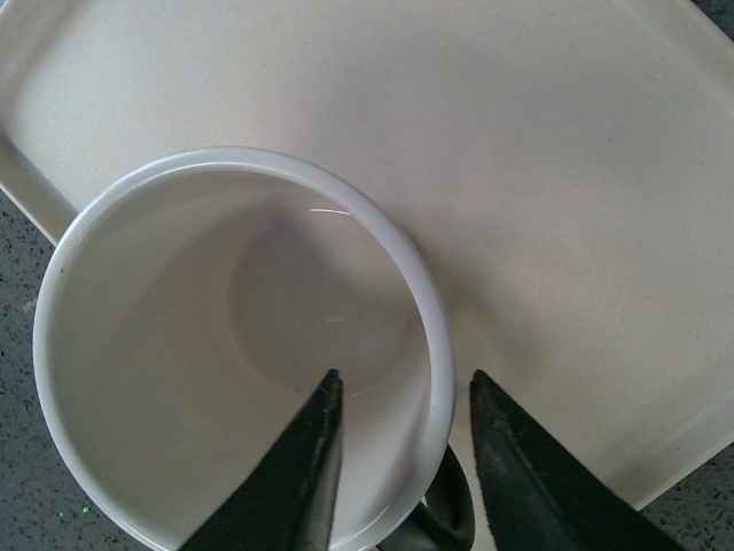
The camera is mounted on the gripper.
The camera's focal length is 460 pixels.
- In three-dimensional space, how far apart are the spot at pixel (x=12, y=434) and the spot at pixel (x=17, y=366) (centimetres)? Number only.
= 3.2
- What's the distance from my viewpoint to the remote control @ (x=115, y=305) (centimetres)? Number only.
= Not in view.
- Where in the image can you see a plate?
= (x=551, y=173)
- how far the spot at pixel (x=677, y=454) from the spot at pixel (x=502, y=170)
Measure in centimetres. Number only.
= 11.9
